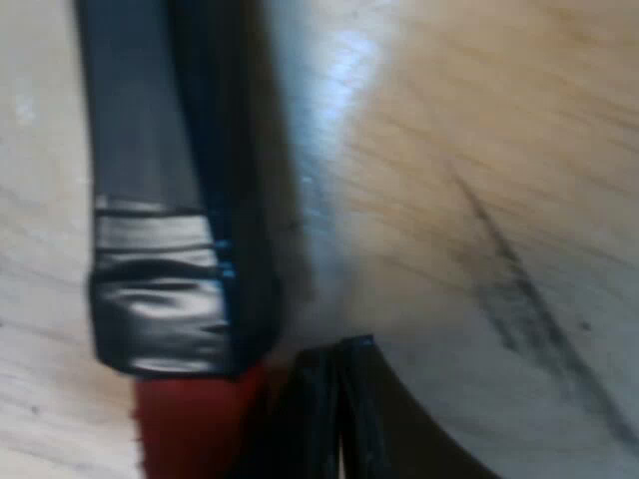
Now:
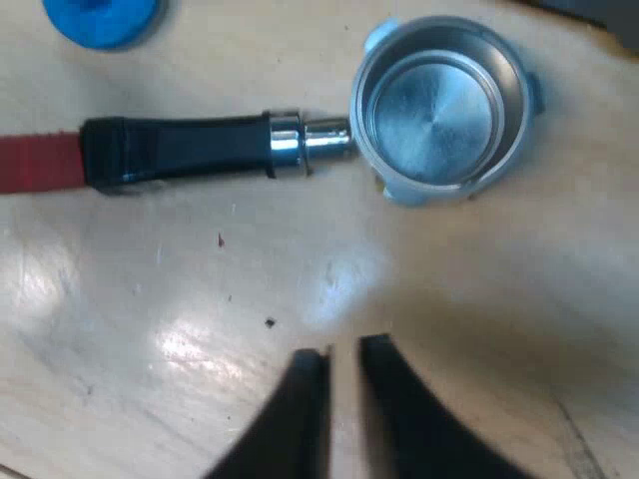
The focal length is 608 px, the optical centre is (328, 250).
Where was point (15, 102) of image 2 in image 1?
out of view
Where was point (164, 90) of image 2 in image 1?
out of view
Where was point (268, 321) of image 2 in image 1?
out of view
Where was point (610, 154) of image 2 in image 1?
out of view
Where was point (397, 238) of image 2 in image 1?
out of view
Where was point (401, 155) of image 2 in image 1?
out of view
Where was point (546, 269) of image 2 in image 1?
out of view
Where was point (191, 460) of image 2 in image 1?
out of view
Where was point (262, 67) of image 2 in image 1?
out of view
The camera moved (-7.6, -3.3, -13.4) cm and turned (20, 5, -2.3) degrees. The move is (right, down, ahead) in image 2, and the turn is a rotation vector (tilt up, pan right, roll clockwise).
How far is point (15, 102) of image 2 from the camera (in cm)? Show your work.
In image 1: out of view, so can't triangulate
Depth by eye ~ 26.1 cm
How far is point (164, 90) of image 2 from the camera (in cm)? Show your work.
In image 1: out of view, so can't triangulate
Depth by eye ~ 25.3 cm
